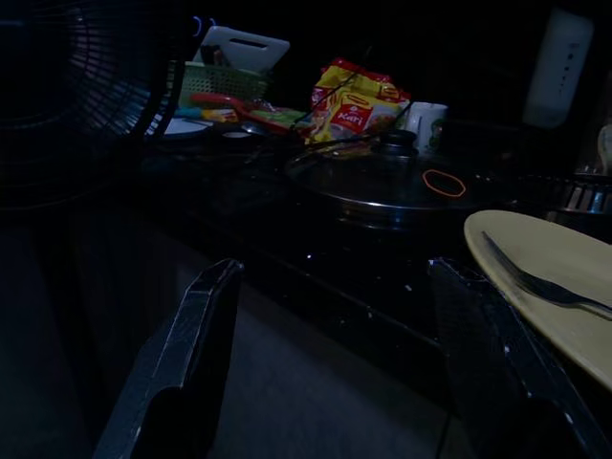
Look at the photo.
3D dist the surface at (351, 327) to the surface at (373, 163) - 26.8 centimeters
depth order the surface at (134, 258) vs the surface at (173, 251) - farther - The surface at (134, 258)
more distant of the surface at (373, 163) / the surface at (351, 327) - The surface at (373, 163)
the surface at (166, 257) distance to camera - 52.3 centimeters
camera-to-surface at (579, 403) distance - 6.4 centimeters
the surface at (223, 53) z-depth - 80.3 centimeters
